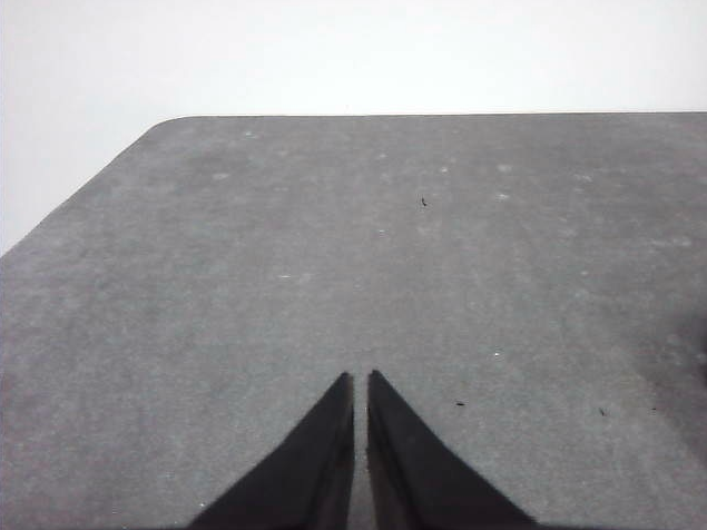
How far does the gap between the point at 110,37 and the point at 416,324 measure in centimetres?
59.4

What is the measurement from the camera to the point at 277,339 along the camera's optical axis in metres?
0.320

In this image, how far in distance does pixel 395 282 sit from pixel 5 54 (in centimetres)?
64.5

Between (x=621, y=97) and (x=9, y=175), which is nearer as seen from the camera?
(x=621, y=97)

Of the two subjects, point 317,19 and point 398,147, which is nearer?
point 398,147

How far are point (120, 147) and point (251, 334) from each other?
54.2 cm

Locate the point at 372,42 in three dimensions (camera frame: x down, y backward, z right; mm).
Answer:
(-292, -667, 25)

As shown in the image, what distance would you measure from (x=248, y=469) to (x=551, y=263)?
26.6cm

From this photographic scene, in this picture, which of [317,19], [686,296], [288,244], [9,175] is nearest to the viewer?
[686,296]

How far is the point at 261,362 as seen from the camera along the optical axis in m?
0.302

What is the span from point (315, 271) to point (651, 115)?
0.574 meters

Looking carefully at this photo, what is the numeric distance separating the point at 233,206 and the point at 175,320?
17.2 centimetres

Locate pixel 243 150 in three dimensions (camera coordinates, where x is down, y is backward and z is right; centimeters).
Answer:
(-13.8, -61.3, -13.3)

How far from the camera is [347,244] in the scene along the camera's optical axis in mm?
418

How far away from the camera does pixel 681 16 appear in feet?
2.123

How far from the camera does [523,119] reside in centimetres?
68.9

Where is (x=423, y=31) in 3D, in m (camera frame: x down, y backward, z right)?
(-0.304, -0.660, 0.091)

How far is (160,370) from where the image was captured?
29.9 centimetres

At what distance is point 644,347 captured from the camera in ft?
0.997

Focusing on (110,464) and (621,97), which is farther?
(621,97)

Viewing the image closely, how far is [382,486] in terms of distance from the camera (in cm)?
9.8

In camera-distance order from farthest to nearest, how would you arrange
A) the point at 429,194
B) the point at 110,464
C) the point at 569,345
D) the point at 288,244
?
the point at 429,194 → the point at 288,244 → the point at 569,345 → the point at 110,464

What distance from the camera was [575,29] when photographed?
25.88 inches
